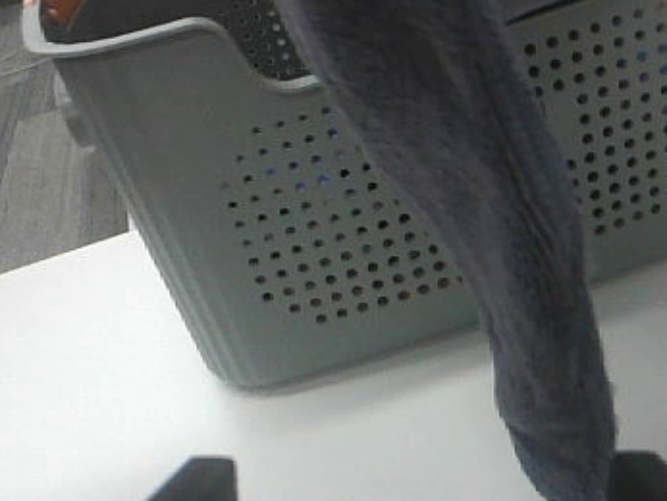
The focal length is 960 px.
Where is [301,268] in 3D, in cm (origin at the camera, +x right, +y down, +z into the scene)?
(-1.4, 0.8, 43.7)

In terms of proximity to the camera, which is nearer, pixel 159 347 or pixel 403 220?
pixel 403 220

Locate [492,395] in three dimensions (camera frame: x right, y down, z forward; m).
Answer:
(0.071, 0.065, 0.427)

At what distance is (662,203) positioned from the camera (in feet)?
1.466

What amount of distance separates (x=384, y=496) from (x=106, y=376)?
19.9cm

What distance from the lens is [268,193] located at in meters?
0.411

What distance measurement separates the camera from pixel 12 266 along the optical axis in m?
2.440

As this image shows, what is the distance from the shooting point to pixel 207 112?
38.8cm

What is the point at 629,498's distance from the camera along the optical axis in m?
0.102

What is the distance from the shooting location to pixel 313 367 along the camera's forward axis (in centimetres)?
46.8

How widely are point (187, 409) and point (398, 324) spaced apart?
114 mm

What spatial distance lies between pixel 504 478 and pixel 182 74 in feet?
0.668

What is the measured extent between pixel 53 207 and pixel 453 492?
7.995 ft

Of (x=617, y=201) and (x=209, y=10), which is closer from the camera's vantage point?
(x=617, y=201)

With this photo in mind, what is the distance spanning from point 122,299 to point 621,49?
337 millimetres

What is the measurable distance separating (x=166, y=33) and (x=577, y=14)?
0.160 meters

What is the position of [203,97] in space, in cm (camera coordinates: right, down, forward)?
(-5.0, -6.0, 38.4)

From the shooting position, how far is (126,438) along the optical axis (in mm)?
481

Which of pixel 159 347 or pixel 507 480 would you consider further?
pixel 159 347

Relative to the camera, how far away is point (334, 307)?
1.470ft

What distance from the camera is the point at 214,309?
17.46 inches
